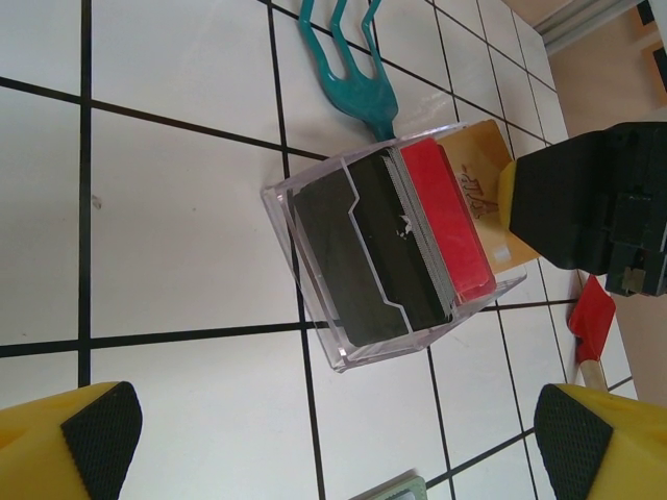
the red trowel blade at (592, 317) depth value: 0.444 m
pixel (314, 53) camera range: 0.268 m
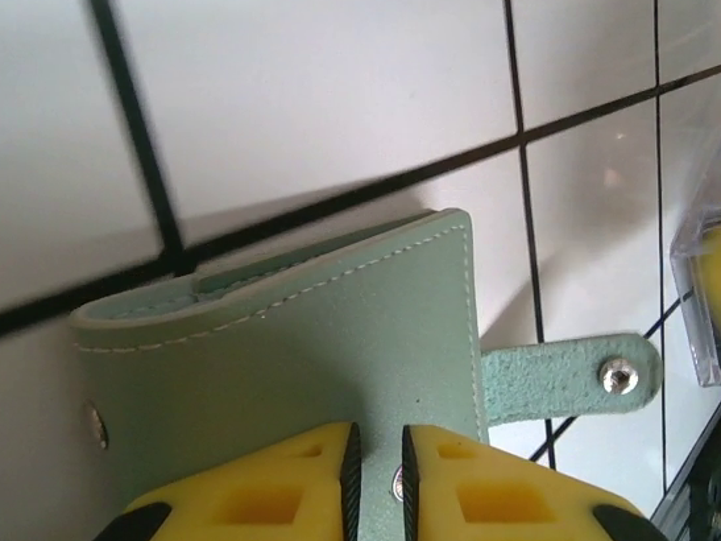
the card holder at (338, 335) depth value: 0.091 m
pixel (560, 506) camera range: 0.063 m
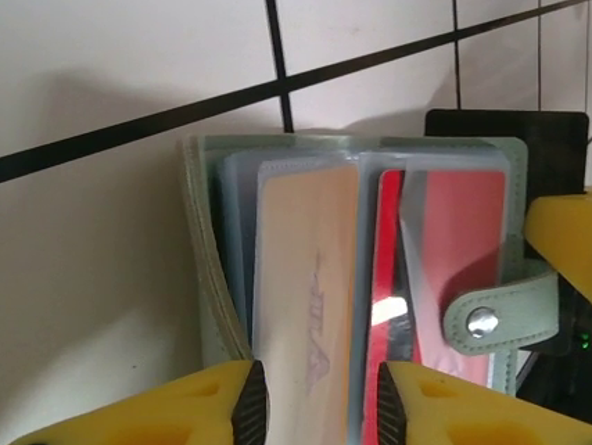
the card holder at (205, 266) depth value: 0.112 m
the thin black card at (506, 124) camera range: 0.182 m
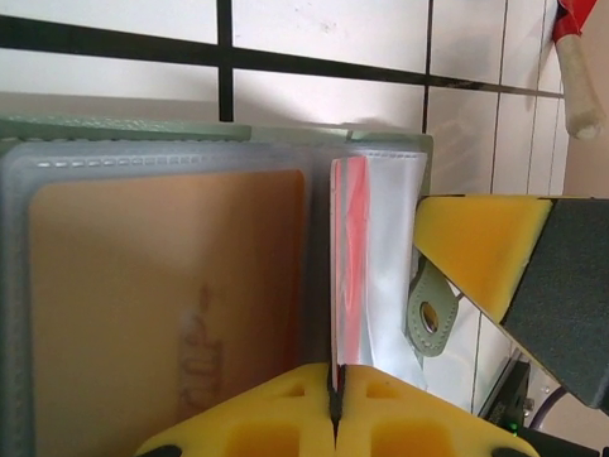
the red card at (348, 237) depth value: 0.108 m
the orange card at (156, 293) camera range: 0.082 m
